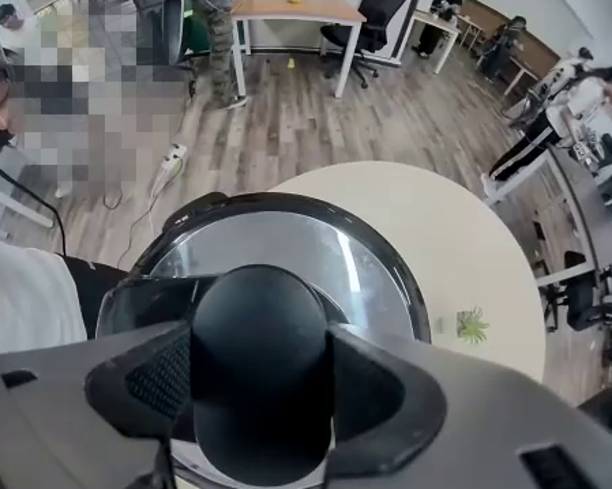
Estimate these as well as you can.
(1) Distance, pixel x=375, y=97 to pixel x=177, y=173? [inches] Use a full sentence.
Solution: A straight line from pixel x=375, y=97 to pixel x=177, y=173 would be 81.4 inches long.
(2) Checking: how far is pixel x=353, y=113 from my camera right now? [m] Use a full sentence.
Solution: The camera sees pixel x=353, y=113 at a depth of 1.698 metres.
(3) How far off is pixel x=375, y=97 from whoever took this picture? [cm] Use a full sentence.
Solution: Seen from the camera, pixel x=375, y=97 lies at a depth of 185.4 centimetres.
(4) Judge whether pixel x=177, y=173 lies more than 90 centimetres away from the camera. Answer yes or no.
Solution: yes
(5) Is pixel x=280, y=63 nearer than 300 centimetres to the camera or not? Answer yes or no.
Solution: yes
